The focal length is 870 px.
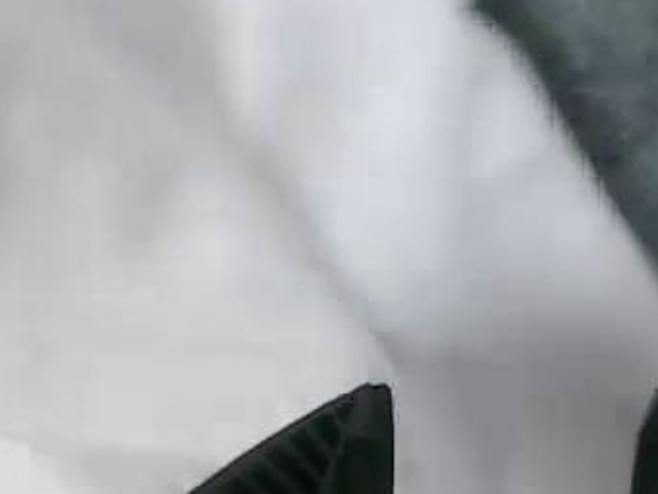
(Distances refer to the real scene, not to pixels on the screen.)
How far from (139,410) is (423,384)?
0.046m

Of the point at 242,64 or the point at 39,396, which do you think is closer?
the point at 242,64

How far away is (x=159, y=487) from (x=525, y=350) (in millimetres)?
66

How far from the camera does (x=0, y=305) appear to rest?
0.143 meters

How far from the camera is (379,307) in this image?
134mm

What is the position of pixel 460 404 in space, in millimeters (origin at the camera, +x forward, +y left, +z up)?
(138, -21, -25)

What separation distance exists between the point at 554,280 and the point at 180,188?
0.189 feet

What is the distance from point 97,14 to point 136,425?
6.4cm

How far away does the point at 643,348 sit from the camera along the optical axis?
0.130 metres

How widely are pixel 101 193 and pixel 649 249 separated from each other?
83mm

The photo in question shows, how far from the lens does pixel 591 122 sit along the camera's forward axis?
0.410 feet

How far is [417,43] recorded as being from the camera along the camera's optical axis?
0.123 metres

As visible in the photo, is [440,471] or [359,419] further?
[440,471]

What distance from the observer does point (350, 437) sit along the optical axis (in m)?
0.118

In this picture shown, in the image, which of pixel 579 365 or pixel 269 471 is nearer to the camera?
pixel 269 471

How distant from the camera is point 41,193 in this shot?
0.446 ft

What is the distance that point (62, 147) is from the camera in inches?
5.25

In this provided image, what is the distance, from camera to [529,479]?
142 millimetres

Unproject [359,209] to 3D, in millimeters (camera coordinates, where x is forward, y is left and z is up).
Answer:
(130, -5, 6)

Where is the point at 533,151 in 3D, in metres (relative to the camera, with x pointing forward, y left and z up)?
(0.126, -0.030, 0.014)

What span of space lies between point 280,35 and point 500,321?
0.053 metres
